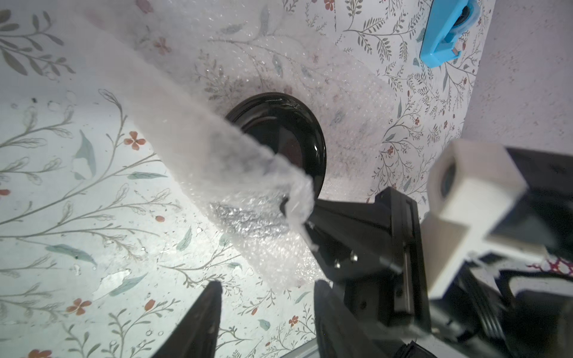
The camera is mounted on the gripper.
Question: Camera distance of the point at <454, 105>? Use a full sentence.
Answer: The point at <454, 105> sits 41.9 cm from the camera.

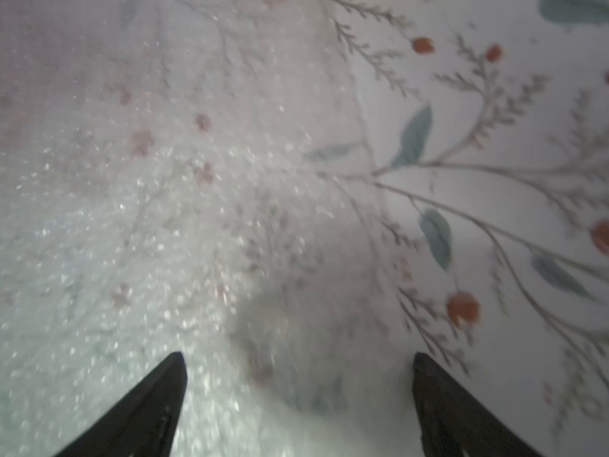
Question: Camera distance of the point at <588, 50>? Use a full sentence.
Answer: The point at <588, 50> sits 9.9 cm from the camera.

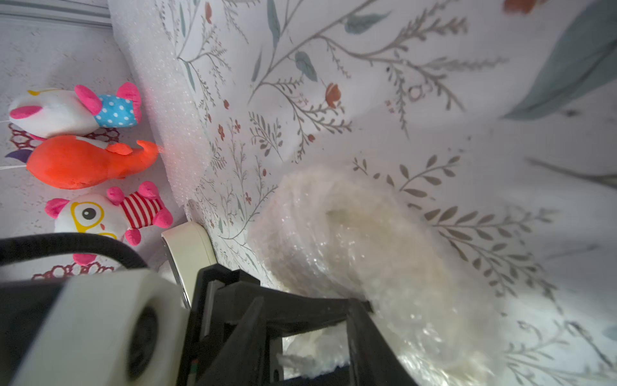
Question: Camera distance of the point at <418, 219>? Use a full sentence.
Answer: The point at <418, 219> sits 10.6 cm from the camera.

